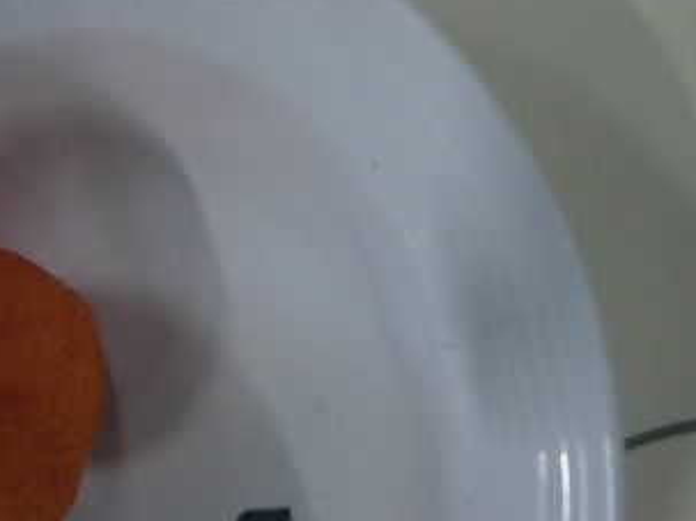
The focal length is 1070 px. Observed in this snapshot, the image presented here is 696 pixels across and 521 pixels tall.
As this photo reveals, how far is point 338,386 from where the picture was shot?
0.754 feet

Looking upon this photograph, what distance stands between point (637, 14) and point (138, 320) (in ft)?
0.435

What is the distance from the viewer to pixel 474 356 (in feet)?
0.672

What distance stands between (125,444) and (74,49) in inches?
3.69

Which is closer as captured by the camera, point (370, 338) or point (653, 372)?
point (653, 372)

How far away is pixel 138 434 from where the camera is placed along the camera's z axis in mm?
259

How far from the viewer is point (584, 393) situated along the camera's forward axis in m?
0.191

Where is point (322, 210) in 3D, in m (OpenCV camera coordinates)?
(-0.005, -0.010, 0.220)

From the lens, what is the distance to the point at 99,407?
0.251 metres

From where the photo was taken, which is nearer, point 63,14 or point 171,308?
point 63,14

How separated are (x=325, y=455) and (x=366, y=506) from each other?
14 mm

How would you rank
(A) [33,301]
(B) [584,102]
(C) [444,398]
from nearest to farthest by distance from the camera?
(B) [584,102], (C) [444,398], (A) [33,301]

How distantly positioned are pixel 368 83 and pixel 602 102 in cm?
4.5

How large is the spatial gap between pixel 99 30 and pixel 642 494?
143mm

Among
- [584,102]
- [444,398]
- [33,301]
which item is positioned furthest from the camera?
[33,301]

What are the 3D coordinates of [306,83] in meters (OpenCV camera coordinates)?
(-0.008, -0.035, 0.209)

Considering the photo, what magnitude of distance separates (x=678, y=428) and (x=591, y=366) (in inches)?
0.89

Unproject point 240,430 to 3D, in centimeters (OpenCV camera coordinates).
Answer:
(-2.4, 3.8, 24.4)

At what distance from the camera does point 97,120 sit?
0.239 m

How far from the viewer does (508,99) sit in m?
0.201

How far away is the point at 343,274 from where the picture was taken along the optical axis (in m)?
0.222

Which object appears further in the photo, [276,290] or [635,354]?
[276,290]

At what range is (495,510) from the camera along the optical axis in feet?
0.696
